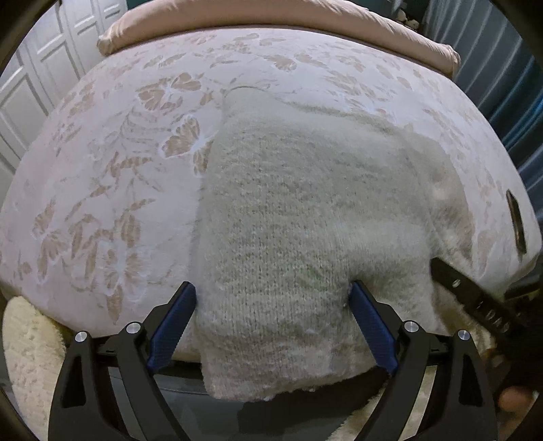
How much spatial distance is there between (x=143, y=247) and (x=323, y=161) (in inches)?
6.68

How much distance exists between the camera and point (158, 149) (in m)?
0.21

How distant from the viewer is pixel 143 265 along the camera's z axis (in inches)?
6.36

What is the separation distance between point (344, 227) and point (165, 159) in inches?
8.02

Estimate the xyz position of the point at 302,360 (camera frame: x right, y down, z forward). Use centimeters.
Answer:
(1.6, 6.9, 9.4)

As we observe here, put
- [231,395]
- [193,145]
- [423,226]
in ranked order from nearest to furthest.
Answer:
[231,395] < [423,226] < [193,145]

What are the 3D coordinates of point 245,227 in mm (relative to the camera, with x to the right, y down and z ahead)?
(-15, -1, 111)

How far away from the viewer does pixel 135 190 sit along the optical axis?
18.8 centimetres

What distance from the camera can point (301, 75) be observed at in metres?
0.30

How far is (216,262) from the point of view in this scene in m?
0.11

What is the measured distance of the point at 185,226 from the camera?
178 millimetres

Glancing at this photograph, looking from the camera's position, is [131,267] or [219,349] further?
[131,267]

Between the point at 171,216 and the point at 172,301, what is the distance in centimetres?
11.2

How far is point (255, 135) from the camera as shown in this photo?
133mm

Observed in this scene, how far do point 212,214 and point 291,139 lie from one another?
7.3 centimetres

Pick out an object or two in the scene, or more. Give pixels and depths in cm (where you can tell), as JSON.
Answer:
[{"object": "pink rolled quilt", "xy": [271, 17]}, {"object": "floral bed cover", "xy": [101, 187], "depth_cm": 18.6}, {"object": "fluffy cream rug", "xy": [26, 339]}, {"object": "cream knit sweater", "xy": [305, 220], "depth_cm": 11.6}]

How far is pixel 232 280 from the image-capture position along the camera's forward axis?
0.10 meters

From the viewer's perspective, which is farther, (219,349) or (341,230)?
(341,230)
